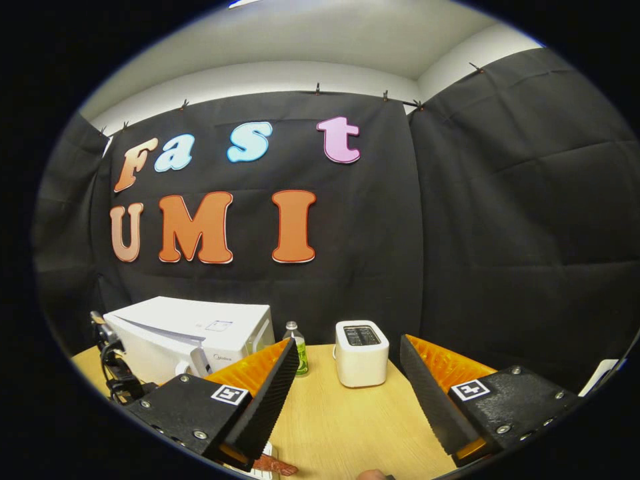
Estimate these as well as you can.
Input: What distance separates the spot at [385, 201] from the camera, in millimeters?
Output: about 919 millimeters
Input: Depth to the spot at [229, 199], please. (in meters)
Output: about 0.807 meters
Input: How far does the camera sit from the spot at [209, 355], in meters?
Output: about 0.308 meters
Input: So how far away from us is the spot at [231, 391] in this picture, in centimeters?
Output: about 6.8 centimeters
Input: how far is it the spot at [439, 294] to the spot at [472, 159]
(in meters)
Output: about 0.687 meters
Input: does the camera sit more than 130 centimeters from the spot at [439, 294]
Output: nope
